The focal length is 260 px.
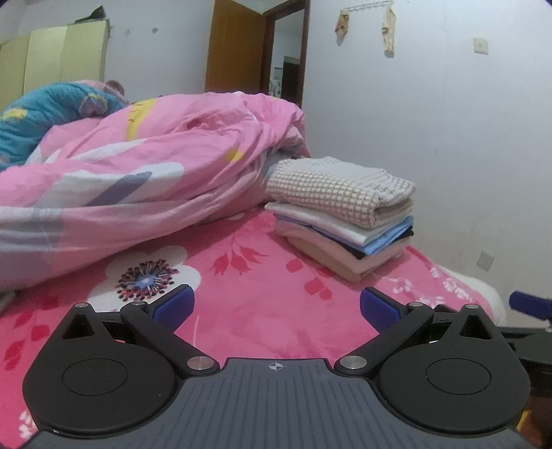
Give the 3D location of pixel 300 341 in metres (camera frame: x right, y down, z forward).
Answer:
(0.033, 0.163, 0.363)

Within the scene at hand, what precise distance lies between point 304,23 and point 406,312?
2233mm

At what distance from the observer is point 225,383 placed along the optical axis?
0.180ft

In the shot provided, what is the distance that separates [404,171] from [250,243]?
104.8cm

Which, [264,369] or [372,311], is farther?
[372,311]

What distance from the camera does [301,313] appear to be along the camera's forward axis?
0.426 meters

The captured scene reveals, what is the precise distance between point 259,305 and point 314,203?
0.716 ft

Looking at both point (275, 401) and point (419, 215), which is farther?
point (419, 215)

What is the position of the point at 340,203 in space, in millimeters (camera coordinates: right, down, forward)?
(112, -52, 454)

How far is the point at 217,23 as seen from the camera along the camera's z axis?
5.159ft

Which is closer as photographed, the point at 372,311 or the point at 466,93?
the point at 372,311

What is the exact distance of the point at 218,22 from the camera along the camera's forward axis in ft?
5.162

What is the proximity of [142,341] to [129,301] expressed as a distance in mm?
417

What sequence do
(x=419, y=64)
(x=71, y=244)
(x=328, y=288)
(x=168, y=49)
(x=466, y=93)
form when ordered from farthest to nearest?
1. (x=168, y=49)
2. (x=419, y=64)
3. (x=466, y=93)
4. (x=328, y=288)
5. (x=71, y=244)

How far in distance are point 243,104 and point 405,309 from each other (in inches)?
29.88

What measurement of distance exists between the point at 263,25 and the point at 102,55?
4.953 feet

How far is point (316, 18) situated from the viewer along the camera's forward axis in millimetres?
1438

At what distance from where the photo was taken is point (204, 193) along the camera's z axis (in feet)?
1.816

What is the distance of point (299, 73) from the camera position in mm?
1750

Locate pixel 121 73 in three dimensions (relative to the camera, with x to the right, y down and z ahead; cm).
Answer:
(-135.1, -137.1, 162.9)

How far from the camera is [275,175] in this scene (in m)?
0.599

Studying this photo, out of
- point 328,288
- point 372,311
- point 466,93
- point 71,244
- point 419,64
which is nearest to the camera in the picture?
point 372,311

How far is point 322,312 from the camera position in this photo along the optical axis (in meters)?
0.429
